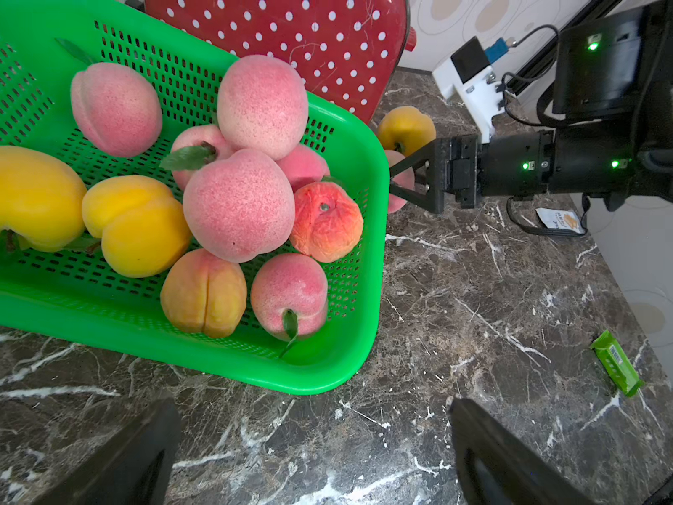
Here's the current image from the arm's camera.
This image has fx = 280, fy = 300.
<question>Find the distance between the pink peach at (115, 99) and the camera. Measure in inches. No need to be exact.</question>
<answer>~10 inches</answer>
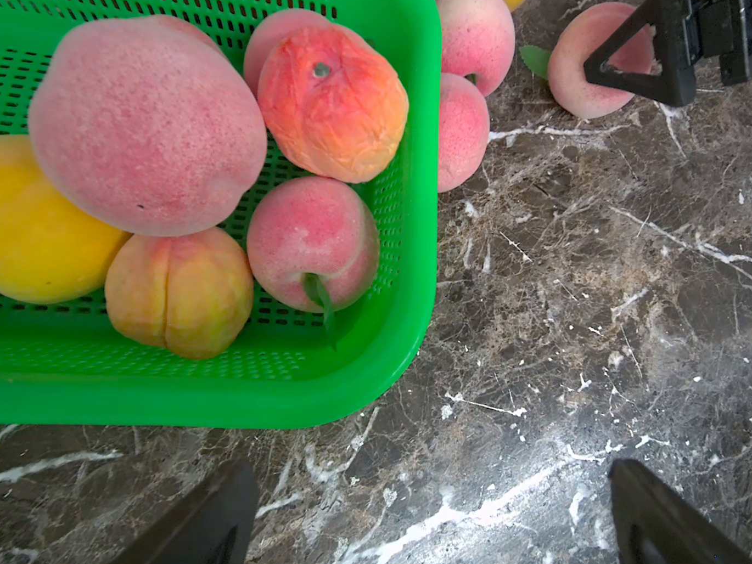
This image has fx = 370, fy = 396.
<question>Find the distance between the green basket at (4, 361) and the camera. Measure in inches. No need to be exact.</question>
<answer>~7 inches</answer>
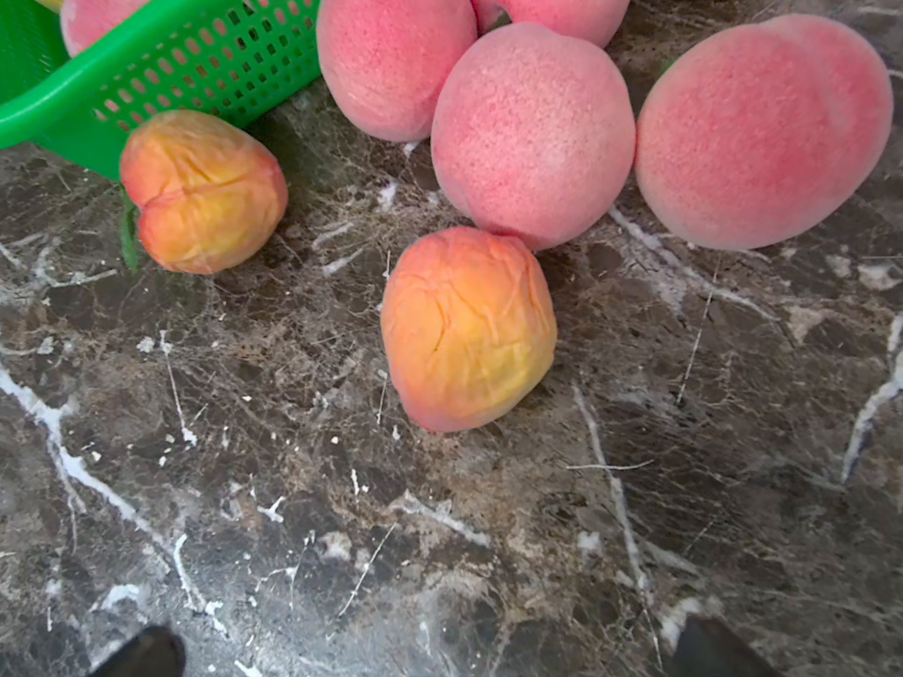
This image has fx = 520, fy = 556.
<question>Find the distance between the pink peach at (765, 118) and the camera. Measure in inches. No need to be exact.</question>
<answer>~7 inches</answer>
